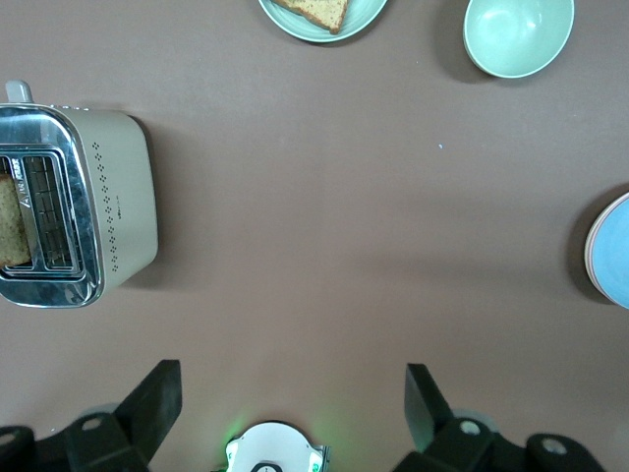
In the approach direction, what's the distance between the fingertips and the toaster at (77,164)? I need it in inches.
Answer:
Approximately 11.4 in
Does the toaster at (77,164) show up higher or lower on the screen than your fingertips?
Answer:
Higher
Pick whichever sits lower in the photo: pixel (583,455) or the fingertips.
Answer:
Pixel (583,455)
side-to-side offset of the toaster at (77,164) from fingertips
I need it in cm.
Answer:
27.2 cm to the left
